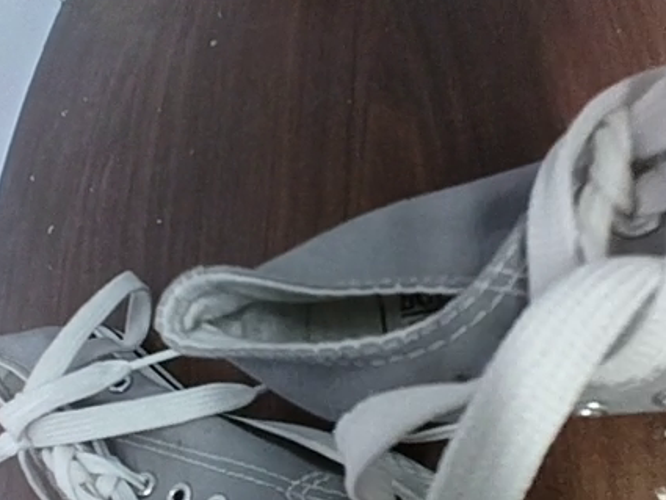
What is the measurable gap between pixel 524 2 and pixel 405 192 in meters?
0.085

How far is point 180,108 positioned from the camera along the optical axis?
275 millimetres

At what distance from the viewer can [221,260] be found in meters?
0.219

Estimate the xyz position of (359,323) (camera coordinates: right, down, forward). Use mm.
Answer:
(6, 17, 119)

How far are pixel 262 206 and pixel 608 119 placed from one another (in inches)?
6.16

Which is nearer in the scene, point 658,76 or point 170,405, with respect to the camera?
point 658,76

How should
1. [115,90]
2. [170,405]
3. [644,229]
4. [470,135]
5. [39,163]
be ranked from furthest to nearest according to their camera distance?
[39,163] → [115,90] → [470,135] → [170,405] → [644,229]

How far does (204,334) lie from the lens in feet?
0.368

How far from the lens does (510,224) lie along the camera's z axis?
113mm

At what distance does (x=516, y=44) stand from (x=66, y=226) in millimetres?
289

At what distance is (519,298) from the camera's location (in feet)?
0.266

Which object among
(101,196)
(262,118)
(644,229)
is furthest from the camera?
(101,196)

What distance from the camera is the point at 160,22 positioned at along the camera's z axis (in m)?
0.332

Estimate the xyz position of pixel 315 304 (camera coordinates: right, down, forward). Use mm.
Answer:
(-4, 13, 122)

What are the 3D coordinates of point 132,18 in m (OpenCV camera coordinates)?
(-0.160, -0.181, 0.368)

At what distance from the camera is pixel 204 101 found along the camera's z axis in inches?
10.39

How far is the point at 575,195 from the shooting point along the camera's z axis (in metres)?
0.076

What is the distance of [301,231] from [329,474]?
0.320 feet

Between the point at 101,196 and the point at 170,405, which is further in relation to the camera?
the point at 101,196

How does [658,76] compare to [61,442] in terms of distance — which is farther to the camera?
[61,442]

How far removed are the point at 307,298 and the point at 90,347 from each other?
0.100 m

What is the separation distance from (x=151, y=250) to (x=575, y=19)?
21.3cm

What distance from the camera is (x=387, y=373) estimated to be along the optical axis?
9.4cm
